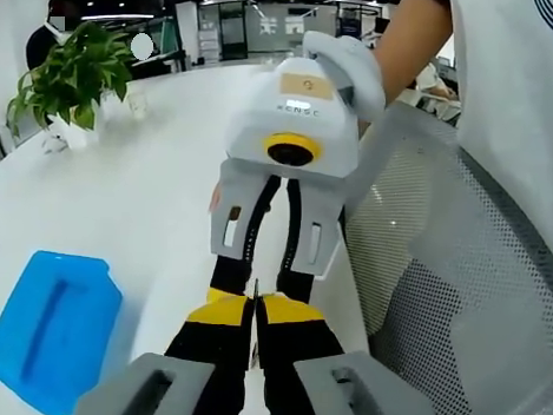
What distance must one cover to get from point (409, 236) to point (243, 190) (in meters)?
0.190

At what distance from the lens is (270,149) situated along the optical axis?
4.65 inches

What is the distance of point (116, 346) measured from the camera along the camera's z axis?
0.574 ft

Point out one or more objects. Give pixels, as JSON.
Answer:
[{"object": "tweezers", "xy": [255, 298]}]

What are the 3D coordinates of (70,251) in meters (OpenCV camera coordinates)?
(-0.284, 0.071, 0.256)

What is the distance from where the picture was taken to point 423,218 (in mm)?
230

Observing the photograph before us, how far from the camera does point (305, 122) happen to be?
4.09 inches

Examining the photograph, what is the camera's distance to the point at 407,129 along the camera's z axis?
259 millimetres

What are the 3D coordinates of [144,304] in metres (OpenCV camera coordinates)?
(-0.132, 0.104, 0.216)

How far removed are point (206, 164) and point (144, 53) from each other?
1.646 meters

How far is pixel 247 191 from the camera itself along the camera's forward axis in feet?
0.529

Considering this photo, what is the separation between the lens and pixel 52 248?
0.834ft

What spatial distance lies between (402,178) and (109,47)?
685 millimetres

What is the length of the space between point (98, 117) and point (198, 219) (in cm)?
47.3

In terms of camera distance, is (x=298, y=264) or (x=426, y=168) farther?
(x=426, y=168)

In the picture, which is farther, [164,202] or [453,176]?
[164,202]

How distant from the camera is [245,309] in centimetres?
10.3

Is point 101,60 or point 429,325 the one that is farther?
point 101,60
